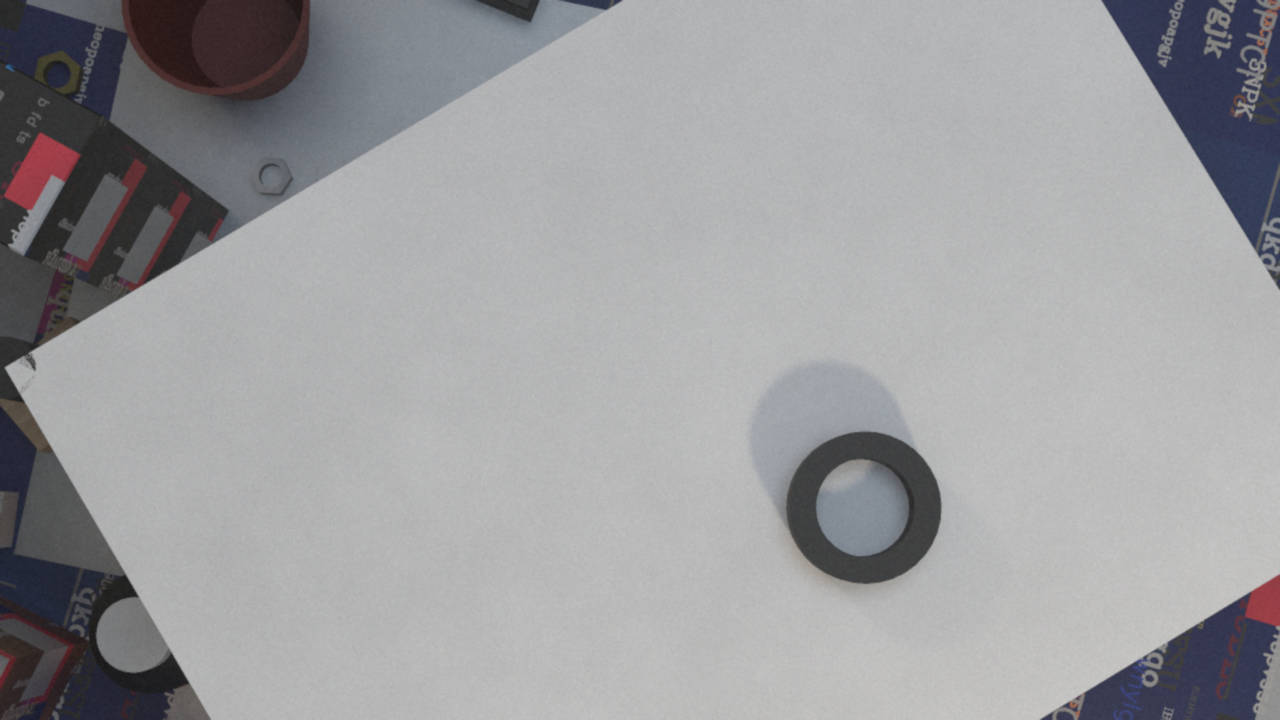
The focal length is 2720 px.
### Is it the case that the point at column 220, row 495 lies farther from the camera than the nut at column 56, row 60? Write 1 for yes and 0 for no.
0

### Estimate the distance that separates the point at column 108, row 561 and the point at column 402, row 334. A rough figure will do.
Straight line: 0.37m.

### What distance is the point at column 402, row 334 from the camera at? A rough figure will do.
I'd estimate 0.90m.

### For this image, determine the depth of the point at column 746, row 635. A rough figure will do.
The depth is 0.90m.

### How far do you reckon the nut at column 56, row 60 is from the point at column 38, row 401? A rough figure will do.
Estimated: 0.36m.

